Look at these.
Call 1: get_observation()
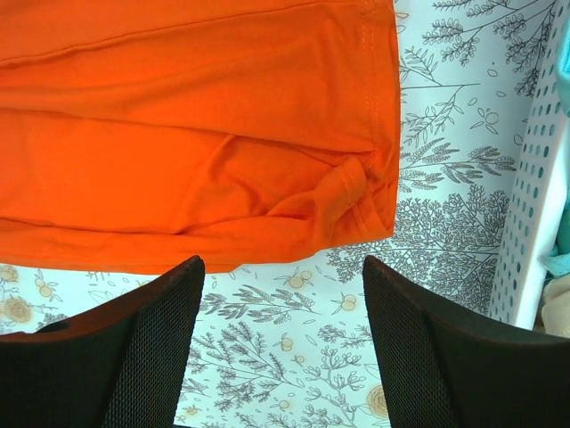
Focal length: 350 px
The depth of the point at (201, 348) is 324 millimetres.
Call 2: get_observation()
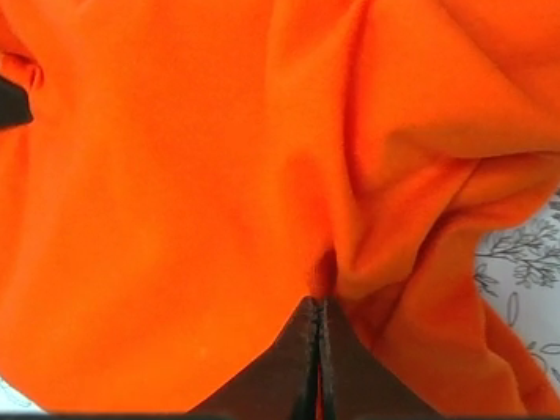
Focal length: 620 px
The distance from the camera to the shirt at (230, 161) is 158 millimetres.
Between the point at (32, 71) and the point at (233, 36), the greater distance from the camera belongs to the point at (32, 71).
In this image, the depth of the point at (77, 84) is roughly 168 millimetres.
